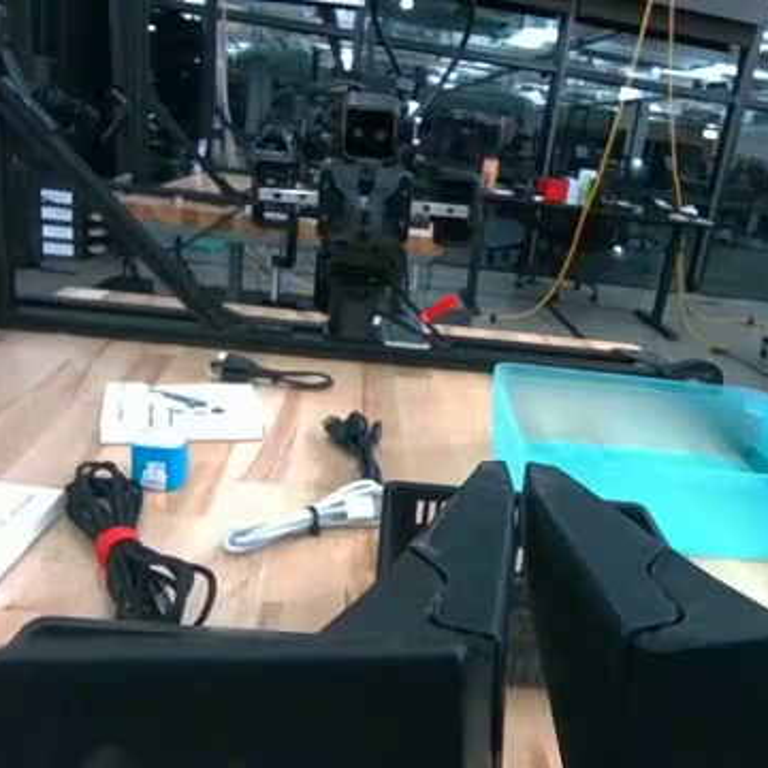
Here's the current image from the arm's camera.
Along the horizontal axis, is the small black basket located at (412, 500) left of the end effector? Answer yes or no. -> Yes
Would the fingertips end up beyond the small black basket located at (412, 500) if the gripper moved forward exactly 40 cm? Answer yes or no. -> Yes
